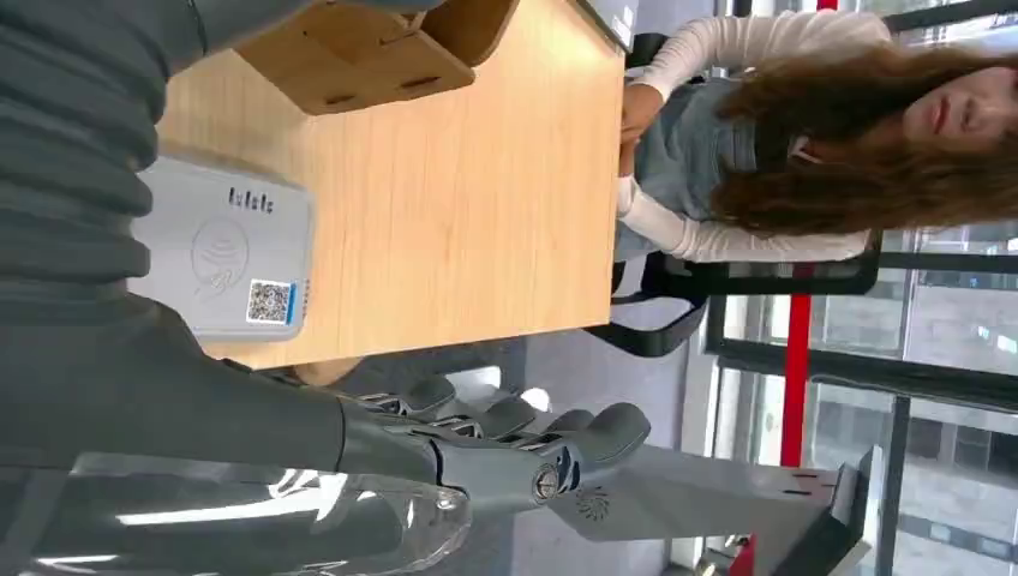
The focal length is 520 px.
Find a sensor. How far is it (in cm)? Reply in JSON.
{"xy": [223, 258], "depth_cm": 25.0}
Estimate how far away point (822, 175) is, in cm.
77.4
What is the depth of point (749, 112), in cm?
83.0
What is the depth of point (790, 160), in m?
0.805
